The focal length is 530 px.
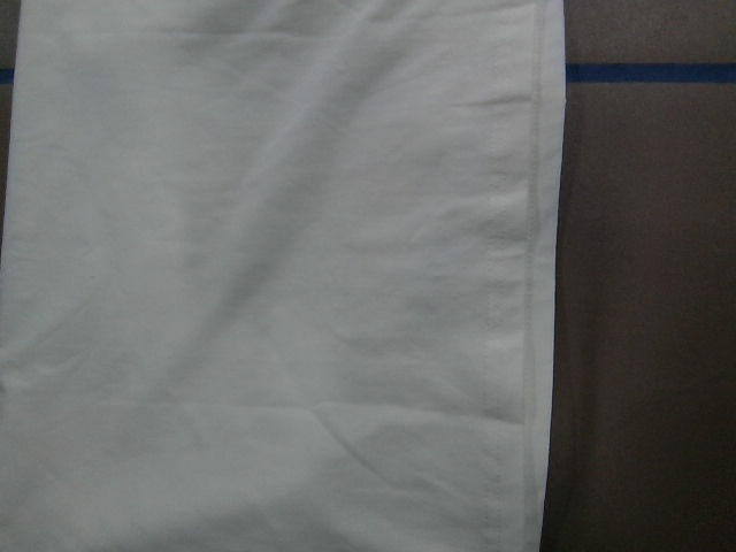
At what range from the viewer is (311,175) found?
29.8cm

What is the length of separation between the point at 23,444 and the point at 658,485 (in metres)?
0.355

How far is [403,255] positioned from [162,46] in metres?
0.194

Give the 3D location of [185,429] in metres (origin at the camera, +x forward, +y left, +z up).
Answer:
(0.303, 0.105, -0.088)

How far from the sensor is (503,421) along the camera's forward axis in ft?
0.897

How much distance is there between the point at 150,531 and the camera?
30.0cm

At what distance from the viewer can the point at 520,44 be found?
0.280 meters

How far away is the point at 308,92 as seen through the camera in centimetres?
30.1

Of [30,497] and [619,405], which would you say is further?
[30,497]

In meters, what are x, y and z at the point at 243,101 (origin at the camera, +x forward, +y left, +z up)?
(0.309, 0.073, 0.100)

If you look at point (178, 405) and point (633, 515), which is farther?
point (178, 405)

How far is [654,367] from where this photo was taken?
0.871 feet

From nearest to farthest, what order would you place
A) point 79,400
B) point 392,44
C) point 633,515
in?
point 633,515 → point 392,44 → point 79,400

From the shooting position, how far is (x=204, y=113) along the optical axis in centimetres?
31.3

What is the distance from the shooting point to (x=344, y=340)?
288mm

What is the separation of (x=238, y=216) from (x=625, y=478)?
246 mm

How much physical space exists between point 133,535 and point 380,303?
19.3cm

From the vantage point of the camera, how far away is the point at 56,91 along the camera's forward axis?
331 millimetres

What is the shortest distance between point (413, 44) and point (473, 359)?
6.83 inches

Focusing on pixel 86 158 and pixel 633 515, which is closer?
pixel 633 515

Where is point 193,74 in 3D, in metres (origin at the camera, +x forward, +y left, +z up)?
(0.315, 0.104, 0.119)

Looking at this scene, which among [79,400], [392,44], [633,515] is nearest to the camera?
[633,515]

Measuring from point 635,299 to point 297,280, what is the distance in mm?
177
